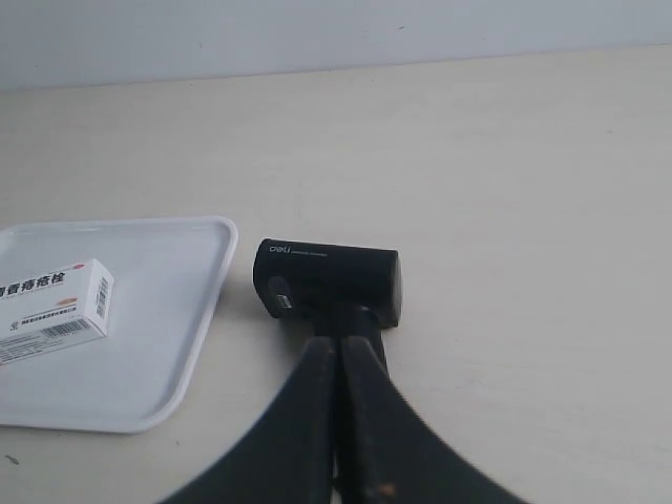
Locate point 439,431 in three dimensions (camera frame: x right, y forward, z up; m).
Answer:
(0.063, 0.311, -0.119)

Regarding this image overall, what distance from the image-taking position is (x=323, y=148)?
517 mm

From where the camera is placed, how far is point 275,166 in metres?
0.51

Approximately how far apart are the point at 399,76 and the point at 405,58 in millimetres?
23

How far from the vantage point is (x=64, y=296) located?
1.316 feet

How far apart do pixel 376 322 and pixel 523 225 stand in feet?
0.51

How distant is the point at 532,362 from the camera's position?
0.33 m

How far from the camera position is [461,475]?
67 millimetres

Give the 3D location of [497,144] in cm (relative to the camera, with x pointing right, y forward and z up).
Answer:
(14.8, 47.3, 8.0)

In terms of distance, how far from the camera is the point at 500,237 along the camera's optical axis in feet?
1.31

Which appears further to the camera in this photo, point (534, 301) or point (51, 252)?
point (51, 252)

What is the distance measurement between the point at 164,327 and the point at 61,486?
0.12 meters

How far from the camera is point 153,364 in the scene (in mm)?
381

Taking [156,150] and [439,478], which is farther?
[156,150]

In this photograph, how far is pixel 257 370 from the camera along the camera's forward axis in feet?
1.19

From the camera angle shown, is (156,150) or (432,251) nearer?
(432,251)

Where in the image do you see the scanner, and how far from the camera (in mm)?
(331, 276), 327 mm

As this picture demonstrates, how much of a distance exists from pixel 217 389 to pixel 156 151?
1.011 ft
